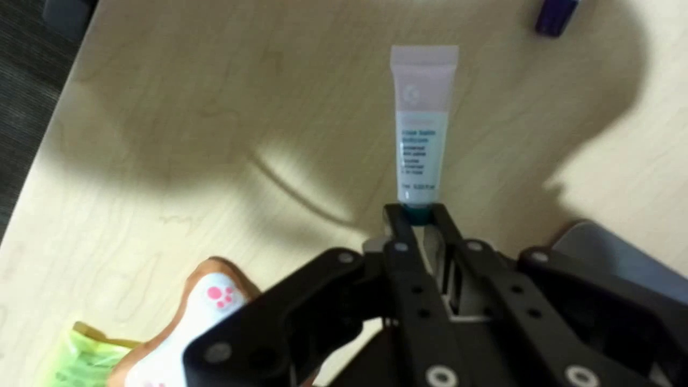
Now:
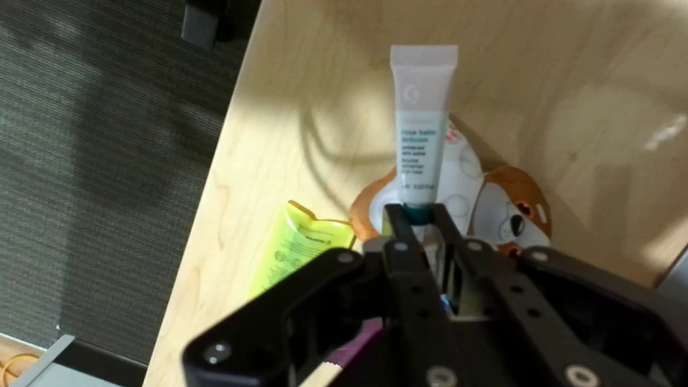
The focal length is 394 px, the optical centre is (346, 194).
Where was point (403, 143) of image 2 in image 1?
moved
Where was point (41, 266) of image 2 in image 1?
out of view
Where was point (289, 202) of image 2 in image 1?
[75, 324]
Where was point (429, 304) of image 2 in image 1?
on the gripper
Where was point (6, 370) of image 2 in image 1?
out of view
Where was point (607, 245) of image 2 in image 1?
hidden
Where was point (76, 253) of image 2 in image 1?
out of view
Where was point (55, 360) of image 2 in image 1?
out of view
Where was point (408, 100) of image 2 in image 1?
moved
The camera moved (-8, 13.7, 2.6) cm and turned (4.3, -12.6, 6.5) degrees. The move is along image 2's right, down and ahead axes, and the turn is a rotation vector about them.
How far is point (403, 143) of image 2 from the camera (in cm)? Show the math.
Same point in image 1: it moved, so can't triangulate
Depth by eye ~ 14.6 cm
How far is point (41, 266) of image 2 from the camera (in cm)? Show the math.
Same point in image 1: out of view, so can't triangulate
Depth by eye ~ 129.2 cm
